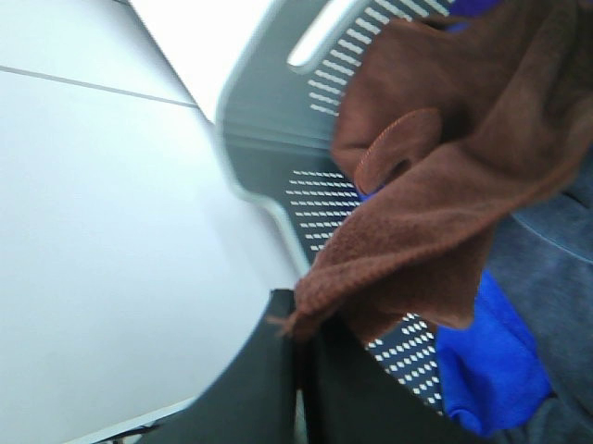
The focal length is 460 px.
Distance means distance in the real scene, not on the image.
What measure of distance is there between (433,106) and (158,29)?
56.2 cm

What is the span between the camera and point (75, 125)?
52.2 cm

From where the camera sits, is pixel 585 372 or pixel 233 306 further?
pixel 233 306

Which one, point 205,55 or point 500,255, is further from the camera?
point 205,55

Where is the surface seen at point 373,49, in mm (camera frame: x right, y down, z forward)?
(64, -124, 374)

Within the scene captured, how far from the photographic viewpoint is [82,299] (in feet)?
1.231

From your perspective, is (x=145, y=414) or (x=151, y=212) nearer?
(x=145, y=414)

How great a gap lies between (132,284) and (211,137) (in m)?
0.306

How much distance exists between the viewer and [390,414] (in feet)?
0.214

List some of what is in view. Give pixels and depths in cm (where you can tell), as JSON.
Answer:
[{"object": "brown towel", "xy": [435, 184]}, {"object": "grey cloth", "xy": [547, 260], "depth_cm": 32.9}, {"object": "grey perforated basket", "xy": [270, 119], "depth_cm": 39.1}, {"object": "blue cloth", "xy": [491, 362], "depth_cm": 35.2}]

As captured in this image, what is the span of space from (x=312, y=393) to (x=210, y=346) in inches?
14.09

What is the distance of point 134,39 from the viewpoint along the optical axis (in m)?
0.751

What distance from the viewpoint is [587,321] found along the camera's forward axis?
0.315 meters

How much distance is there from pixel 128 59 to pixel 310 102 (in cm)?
41.4

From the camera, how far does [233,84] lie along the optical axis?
0.349m

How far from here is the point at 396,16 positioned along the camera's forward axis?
14.22 inches

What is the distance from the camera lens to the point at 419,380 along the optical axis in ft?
1.153

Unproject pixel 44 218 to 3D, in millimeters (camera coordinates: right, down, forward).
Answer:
(-219, 15, 405)
